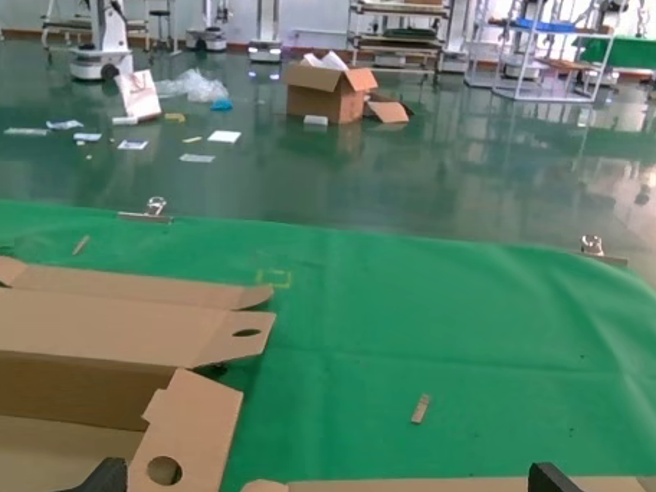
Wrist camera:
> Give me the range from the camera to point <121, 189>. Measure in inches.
~110.3 inches
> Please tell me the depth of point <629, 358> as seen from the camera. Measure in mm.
~538 millimetres
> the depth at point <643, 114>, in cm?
~485.1 centimetres
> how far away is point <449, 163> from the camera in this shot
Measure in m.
~3.521 metres
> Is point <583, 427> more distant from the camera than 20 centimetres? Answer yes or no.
Yes
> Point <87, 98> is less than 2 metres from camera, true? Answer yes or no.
No
